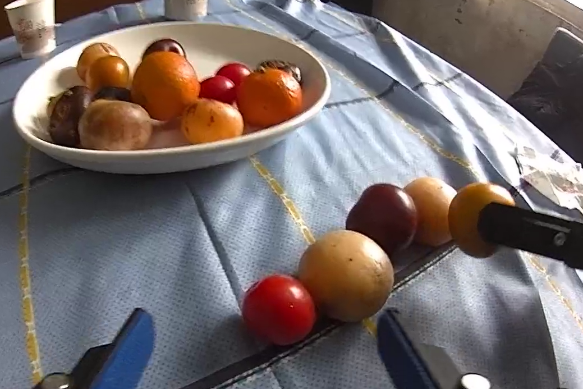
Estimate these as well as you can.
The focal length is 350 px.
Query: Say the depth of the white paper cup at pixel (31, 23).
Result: 31.6 cm
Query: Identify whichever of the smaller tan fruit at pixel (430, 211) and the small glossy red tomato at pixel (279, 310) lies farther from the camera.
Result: the smaller tan fruit
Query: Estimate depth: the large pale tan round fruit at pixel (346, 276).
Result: 14.3 cm
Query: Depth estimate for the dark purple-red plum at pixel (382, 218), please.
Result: 16.5 cm
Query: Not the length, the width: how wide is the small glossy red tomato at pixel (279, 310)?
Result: 2.9 cm
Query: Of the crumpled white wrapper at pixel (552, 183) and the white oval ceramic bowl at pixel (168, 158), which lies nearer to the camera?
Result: the white oval ceramic bowl
